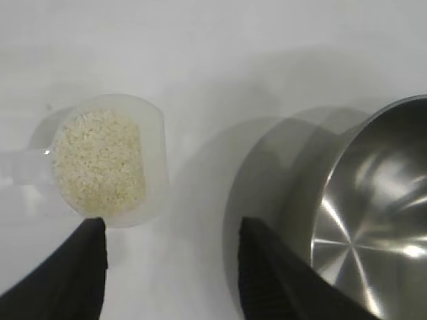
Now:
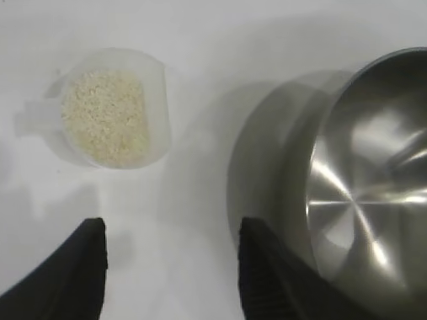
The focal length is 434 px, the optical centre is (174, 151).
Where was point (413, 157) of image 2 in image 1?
[413, 203]
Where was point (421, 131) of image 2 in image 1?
[423, 177]
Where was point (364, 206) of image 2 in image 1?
[361, 250]
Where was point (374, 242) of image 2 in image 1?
[368, 289]
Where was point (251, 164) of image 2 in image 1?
[248, 204]
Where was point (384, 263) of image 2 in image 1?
[379, 309]
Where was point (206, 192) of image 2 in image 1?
[201, 233]
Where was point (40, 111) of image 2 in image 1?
[28, 146]
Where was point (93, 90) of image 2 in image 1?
[86, 134]
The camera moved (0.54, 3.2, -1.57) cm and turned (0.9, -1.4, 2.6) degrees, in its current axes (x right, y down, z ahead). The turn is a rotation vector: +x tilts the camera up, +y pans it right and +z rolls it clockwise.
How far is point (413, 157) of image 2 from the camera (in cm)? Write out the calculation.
Same point in image 1: (413, 203)
Lens distortion: small
With the camera's turn undone = (413, 203) rotated by (-0.9, 1.4, -2.6) degrees = (430, 199)
Shift in y = 199 - 157 = 42 px
Pixels from centre = 199 - 151 = 48 px
Depth = (focal length * move down - pixels from centre * move ahead) / shift = (434 * 3.2 - 48 * (-1.57)) / 42 = (1388.8 - (-75.36)) / 42 = 1464.16 / 42 = 34.9 cm
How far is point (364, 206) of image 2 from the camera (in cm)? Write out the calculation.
Same point in image 1: (361, 250)
Lens distortion: small
With the camera's turn undone = (361, 250) rotated by (-0.9, 1.4, -2.6) degrees = (379, 249)
Shift in y = 249 - 206 = 43 px
Pixels from centre = 249 - 151 = 98 px
Depth = (focal length * move down - pixels from centre * move ahead) / shift = (434 * 3.2 - 98 * (-1.57)) / 43 = (1388.8 - (-153.86)) / 43 = 1542.66 / 43 = 35.9 cm
